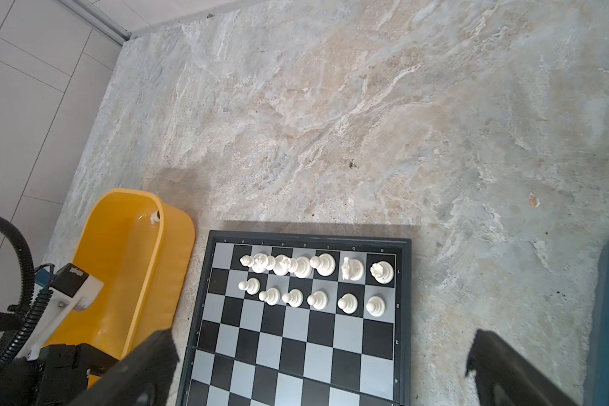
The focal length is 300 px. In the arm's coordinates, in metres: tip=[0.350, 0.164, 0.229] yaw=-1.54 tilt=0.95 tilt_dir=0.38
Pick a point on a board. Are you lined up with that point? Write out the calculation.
Board: pixel (280, 363)
Spot straight below the gripper: (421, 325)
Error right in the picture ≈ -0.134 m
Error up in the picture ≈ -0.031 m
Picture right, in the arm's axes = (cos(yaw), sin(yaw)) = (cos(-1.54), sin(-1.54)) = (0.031, -1.000)
Picture up, in the arm's axes = (-sin(yaw), cos(yaw)) = (1.000, 0.031)
Move = error right · picture right + error up · picture up = -0.134 · (0.031, -1.000) + (-0.031) · (1.000, 0.031) = (-0.035, 0.133) m
New position = tip + move = (0.350, 0.164) + (-0.035, 0.133) = (0.315, 0.297) m
Distance to move = √((-0.035)² + 0.133²) = 0.138 m
Lined up (within 0.02 m)? 0.138 ≥ 0.02, so no
